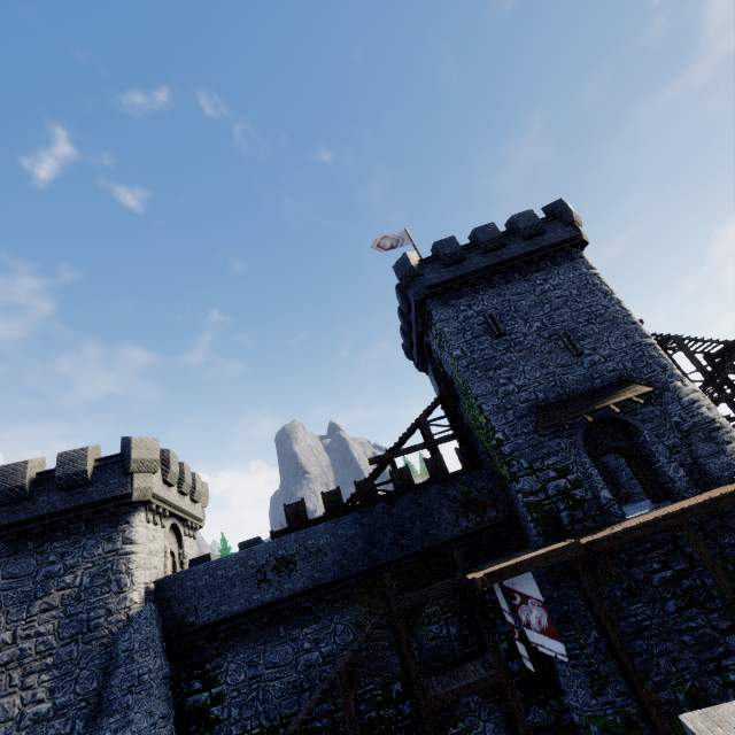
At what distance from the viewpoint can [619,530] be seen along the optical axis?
42.9ft

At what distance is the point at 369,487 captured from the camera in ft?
66.1

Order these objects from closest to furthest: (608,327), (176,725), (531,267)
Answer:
(176,725)
(608,327)
(531,267)

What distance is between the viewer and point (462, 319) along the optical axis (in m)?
21.0

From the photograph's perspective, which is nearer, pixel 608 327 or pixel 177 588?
pixel 177 588

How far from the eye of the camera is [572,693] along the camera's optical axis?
42.3ft

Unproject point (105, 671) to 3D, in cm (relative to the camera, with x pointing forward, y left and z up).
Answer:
(1477, 1054, -1220)

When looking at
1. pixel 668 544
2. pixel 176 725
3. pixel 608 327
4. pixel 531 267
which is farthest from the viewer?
pixel 531 267

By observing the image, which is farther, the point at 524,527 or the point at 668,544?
the point at 524,527

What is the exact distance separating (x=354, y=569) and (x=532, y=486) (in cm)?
918

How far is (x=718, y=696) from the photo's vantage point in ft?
39.9

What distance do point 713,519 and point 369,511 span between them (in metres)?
14.5

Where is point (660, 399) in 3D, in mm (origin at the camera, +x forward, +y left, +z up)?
(17609, -14060, -1513)

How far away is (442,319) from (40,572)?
22.7 metres

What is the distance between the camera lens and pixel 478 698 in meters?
15.5

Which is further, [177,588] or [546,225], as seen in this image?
[546,225]

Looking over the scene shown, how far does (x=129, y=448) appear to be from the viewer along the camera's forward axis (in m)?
18.3

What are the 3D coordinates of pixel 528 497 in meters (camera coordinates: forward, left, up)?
(16.56, -7.27, -5.87)

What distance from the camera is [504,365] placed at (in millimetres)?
19438

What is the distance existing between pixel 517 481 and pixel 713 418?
929 centimetres

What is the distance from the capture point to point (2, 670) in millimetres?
14453

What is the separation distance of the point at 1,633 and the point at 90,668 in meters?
4.00

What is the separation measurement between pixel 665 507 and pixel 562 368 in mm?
7228
